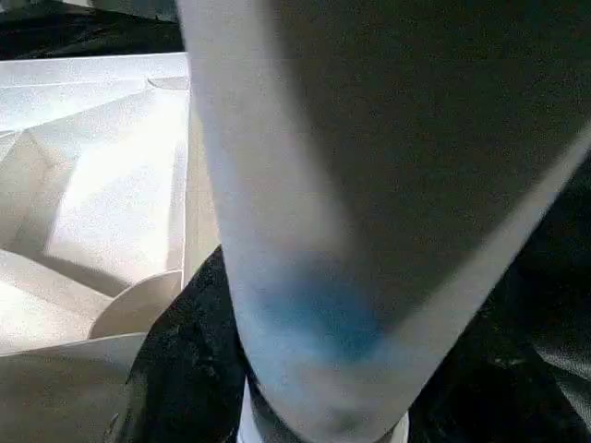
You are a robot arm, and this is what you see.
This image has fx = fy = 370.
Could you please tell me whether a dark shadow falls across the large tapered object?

Yes, a dark shadow covers part of it.

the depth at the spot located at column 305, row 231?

4.7 centimeters

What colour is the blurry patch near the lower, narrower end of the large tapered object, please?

The blurry patch is blue.

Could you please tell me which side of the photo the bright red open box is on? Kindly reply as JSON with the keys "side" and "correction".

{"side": "left", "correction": "The open box is white, not bright red."}

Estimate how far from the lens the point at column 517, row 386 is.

6.1 centimeters

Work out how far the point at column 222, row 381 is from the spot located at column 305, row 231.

3.9 centimeters

